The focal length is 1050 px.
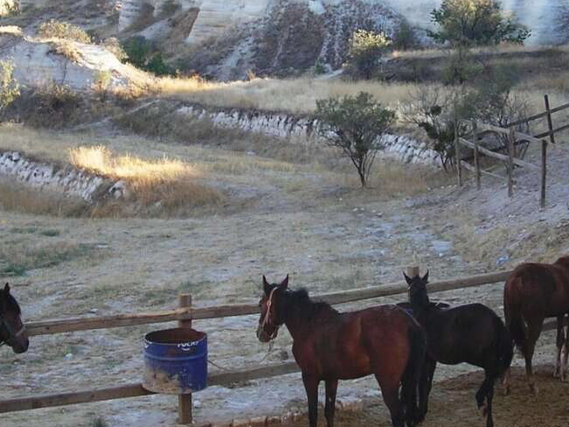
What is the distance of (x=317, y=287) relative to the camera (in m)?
14.5

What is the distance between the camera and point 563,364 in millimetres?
8633

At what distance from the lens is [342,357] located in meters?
7.06

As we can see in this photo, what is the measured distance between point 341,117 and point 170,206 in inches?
176

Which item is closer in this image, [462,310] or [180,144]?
[462,310]

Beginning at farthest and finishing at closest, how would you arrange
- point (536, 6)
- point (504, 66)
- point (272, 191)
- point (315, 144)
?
point (536, 6), point (504, 66), point (315, 144), point (272, 191)

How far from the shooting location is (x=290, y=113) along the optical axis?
3156cm

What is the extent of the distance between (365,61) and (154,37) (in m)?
19.7

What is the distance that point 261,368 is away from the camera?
811 centimetres

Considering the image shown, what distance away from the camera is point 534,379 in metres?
8.65

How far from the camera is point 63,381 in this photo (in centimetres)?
1107

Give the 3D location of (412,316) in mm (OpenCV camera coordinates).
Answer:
(884, 705, 7268)

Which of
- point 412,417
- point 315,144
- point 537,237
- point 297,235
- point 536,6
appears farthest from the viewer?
point 536,6

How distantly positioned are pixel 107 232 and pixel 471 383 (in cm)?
1323

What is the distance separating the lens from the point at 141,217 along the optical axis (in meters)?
23.2

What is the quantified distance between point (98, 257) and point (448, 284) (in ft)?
34.8

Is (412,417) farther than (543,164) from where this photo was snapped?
No

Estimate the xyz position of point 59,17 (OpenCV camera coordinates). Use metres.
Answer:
(-13.39, -11.65, 62.67)

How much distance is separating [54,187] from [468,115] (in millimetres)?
10409

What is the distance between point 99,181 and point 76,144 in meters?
6.21

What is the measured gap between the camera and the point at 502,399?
832 centimetres

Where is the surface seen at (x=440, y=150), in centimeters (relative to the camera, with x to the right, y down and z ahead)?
(344, -140, 2330)

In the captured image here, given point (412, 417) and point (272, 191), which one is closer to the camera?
point (412, 417)
